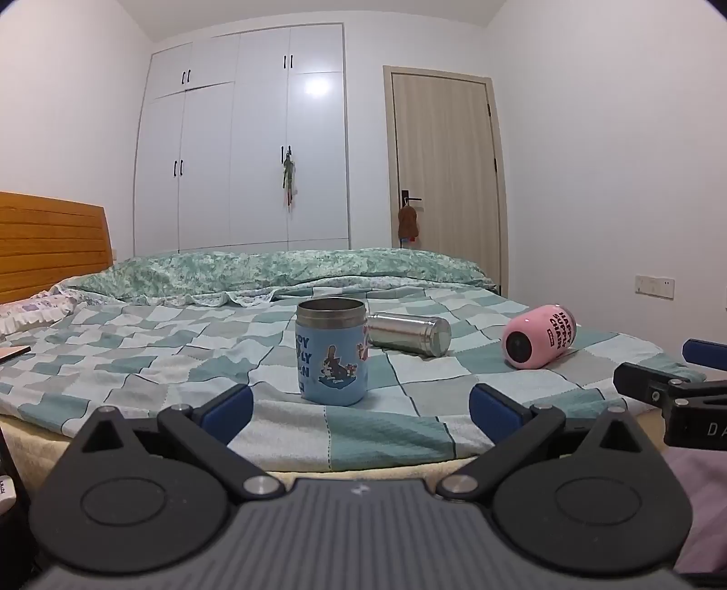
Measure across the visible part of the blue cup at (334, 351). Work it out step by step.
Actual size: about 7.5 cm
Edges: (296, 351), (367, 351)
Size in the image = 367 - 296 = 71 px
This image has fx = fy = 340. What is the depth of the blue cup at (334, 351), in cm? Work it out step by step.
Distance = focal length * actual size / size in the image = 340 * 7.5 / 71 = 35.9 cm
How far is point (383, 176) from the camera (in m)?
2.28
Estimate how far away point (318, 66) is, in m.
2.09
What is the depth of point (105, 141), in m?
1.63
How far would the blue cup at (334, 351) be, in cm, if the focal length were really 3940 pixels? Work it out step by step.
Distance = focal length * actual size / size in the image = 3940 * 7.5 / 71 = 416.2 cm
